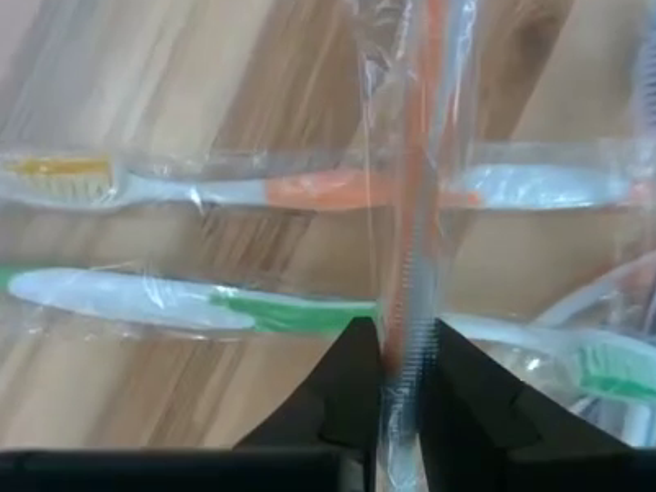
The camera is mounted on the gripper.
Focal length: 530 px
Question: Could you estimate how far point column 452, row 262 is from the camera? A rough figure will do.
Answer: 16cm or so.

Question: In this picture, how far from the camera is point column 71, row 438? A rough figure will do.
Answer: It's roughly 14cm from the lens.

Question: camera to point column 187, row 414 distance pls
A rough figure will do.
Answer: Estimated at 15cm.

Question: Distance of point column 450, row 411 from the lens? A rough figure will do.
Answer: Estimated at 7cm.

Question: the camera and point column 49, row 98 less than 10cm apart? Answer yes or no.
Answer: no

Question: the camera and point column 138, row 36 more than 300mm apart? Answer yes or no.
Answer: no

